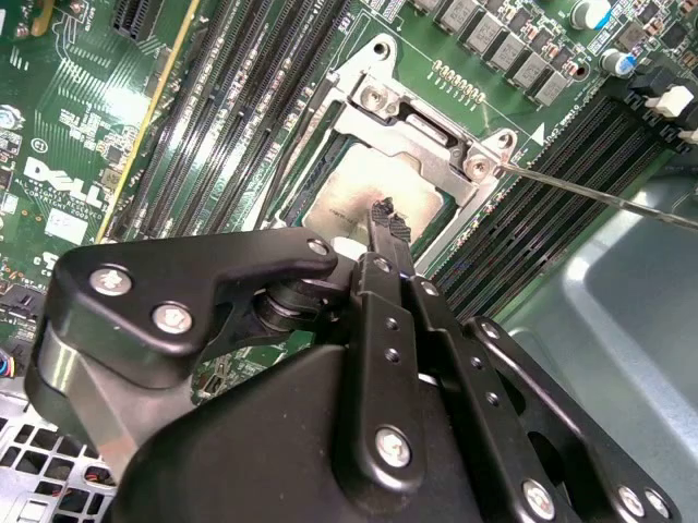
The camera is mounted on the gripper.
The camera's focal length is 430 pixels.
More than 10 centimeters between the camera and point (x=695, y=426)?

Yes.

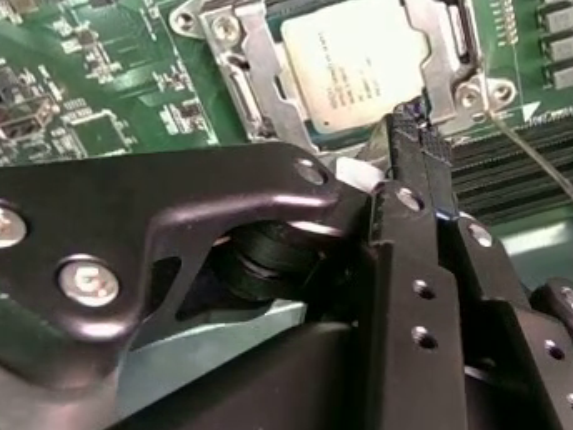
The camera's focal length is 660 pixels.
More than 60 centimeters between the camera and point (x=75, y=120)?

No.

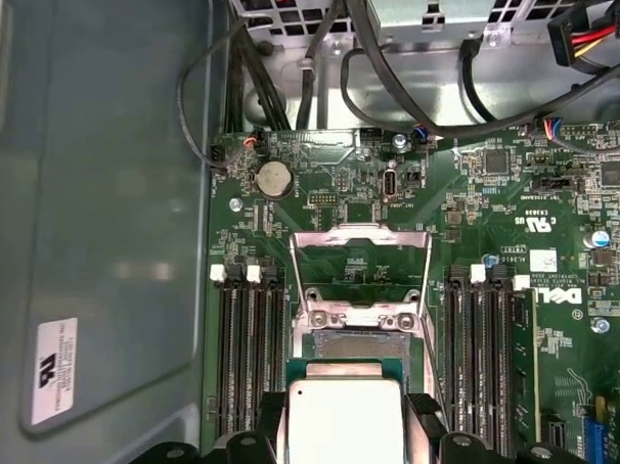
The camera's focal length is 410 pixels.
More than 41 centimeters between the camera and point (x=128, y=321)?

No.

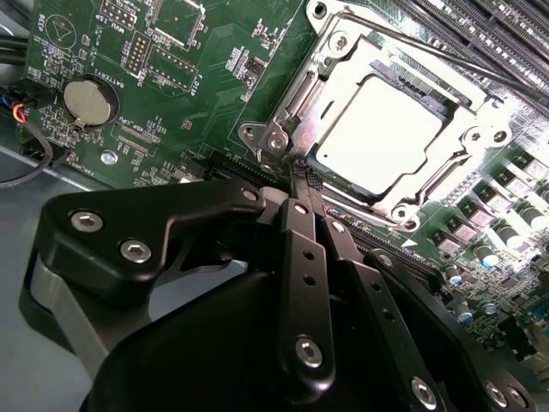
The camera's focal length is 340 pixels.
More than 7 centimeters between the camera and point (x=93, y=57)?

Yes.

